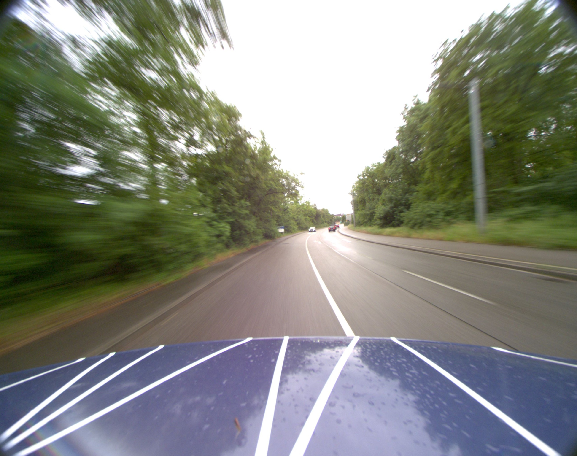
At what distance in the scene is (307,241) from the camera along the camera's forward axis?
93.6 feet

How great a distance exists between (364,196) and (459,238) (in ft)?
136

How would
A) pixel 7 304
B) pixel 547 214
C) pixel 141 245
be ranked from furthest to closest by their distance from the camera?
pixel 547 214, pixel 141 245, pixel 7 304

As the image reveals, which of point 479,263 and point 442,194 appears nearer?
point 479,263

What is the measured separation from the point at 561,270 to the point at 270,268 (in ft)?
30.2

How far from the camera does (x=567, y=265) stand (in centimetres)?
645

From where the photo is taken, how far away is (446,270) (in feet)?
24.9

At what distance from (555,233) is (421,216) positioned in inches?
461

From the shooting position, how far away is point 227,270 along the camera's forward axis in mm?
8389

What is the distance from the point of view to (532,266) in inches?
266

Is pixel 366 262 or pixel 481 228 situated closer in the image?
pixel 366 262

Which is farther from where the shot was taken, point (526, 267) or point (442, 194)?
point (442, 194)

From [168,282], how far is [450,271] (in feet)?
31.7

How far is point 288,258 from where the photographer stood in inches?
499

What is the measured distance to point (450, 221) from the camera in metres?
16.8

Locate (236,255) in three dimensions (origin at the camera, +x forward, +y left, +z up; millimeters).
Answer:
(13164, 3330, -1738)

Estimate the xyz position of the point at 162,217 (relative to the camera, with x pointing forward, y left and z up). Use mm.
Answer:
(5314, 3232, 262)

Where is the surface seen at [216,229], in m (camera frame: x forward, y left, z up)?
(11.93, 4.17, -0.10)

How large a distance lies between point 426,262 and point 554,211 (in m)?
8.26

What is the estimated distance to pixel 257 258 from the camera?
12261mm

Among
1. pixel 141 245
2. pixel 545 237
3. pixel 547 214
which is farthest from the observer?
pixel 547 214

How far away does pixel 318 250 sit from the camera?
16916mm

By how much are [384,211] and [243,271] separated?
22943 millimetres
